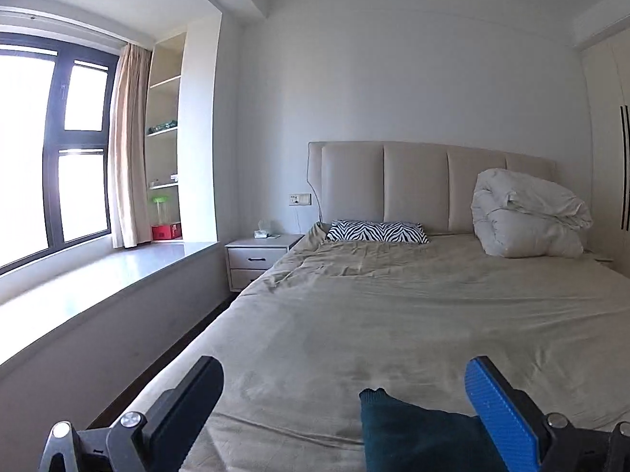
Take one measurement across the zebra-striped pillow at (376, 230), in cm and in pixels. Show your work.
Physical size ≈ 62.7 cm
Edges: (328, 230), (426, 232)
Apparent size = √((426 - 328)² + (232 - 230)²) = 98 px
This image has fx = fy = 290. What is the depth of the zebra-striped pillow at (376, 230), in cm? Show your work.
Depth = focal length · physical size / apparent size = 290 · 62.7 / 98 = 185.5 cm
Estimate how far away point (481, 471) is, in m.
0.243
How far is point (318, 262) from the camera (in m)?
1.268
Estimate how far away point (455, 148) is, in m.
1.850
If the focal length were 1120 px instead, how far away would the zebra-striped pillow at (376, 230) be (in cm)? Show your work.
Depth = focal length · physical size / apparent size = 1120 · 62.7 / 98 = 716.6 cm
